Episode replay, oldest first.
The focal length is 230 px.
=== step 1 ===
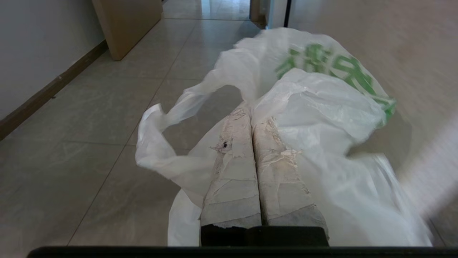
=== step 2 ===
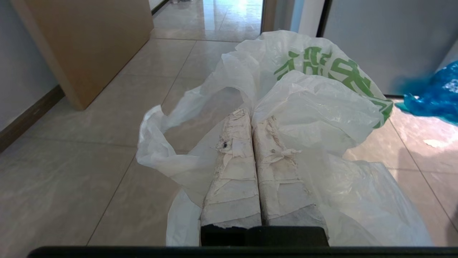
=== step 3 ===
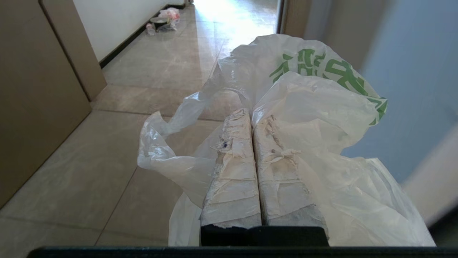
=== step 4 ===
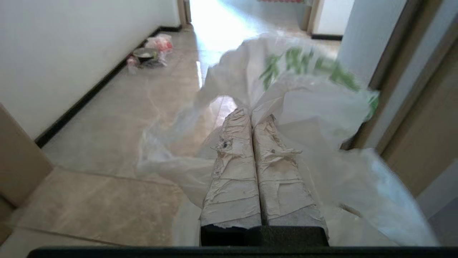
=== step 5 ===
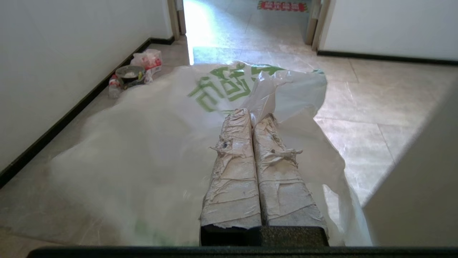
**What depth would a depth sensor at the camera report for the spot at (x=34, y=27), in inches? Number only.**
38.4

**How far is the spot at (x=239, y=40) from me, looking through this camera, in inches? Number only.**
79.4

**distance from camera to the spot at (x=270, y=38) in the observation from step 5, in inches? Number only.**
80.7

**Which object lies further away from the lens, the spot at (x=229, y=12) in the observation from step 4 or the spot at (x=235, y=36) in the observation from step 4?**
spot at (x=229, y=12) in the observation from step 4

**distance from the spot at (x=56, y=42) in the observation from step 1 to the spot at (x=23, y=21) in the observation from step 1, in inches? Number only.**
8.2

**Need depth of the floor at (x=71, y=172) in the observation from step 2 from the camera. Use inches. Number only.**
37.2

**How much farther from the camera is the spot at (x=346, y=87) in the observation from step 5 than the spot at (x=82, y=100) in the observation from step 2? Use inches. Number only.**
9.2

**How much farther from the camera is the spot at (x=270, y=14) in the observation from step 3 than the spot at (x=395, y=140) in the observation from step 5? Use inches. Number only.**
53.7

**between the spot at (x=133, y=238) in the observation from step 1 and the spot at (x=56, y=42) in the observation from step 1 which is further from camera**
spot at (x=56, y=42) in the observation from step 1

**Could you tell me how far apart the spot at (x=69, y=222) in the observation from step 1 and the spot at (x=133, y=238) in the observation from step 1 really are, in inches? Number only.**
9.6

